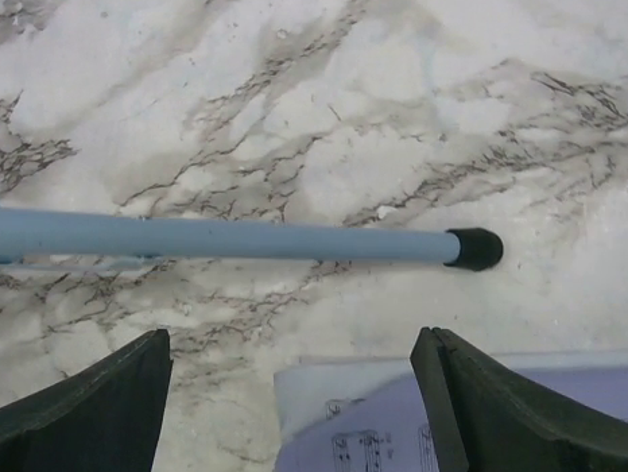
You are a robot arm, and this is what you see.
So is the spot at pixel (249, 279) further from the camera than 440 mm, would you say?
no
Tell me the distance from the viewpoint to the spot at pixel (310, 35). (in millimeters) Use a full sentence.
Measured from the camera, the spot at pixel (310, 35) is 282 mm away.
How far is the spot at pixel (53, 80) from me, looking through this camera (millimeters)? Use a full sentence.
The camera sees the spot at pixel (53, 80) at a depth of 329 mm.
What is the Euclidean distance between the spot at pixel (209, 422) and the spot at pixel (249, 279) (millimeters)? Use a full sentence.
The distance separating the spot at pixel (209, 422) and the spot at pixel (249, 279) is roughly 83 mm.
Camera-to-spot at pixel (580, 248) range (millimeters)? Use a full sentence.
The spot at pixel (580, 248) appears at a camera distance of 238 mm.
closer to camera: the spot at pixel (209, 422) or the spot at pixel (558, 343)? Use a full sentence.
Of the spot at pixel (209, 422) and the spot at pixel (558, 343), the shallower in depth is the spot at pixel (558, 343).
